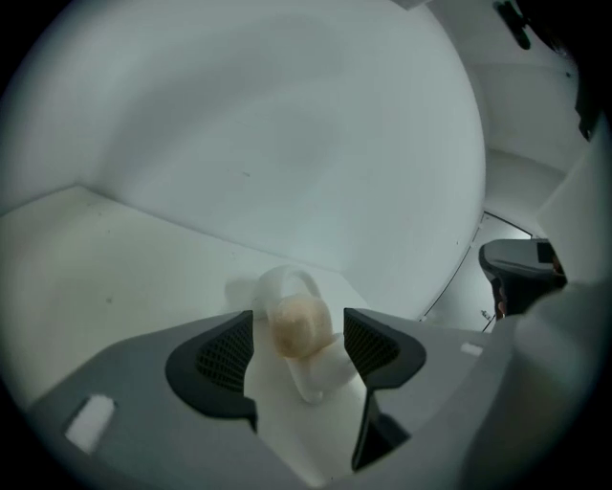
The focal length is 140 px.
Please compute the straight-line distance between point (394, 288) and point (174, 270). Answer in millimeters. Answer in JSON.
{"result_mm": 986}
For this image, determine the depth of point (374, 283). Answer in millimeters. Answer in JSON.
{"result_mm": 645}
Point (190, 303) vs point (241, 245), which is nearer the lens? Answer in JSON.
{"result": "point (190, 303)"}
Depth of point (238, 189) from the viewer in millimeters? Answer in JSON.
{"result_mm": 279}
